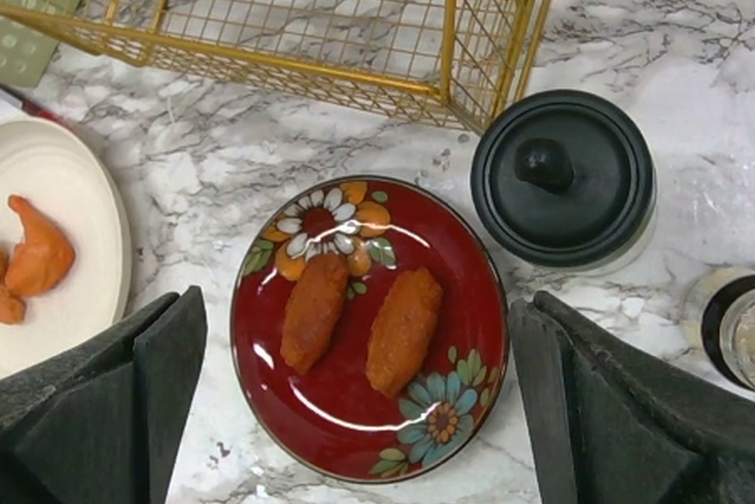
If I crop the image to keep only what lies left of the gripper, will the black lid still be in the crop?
no
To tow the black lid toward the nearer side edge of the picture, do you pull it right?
yes
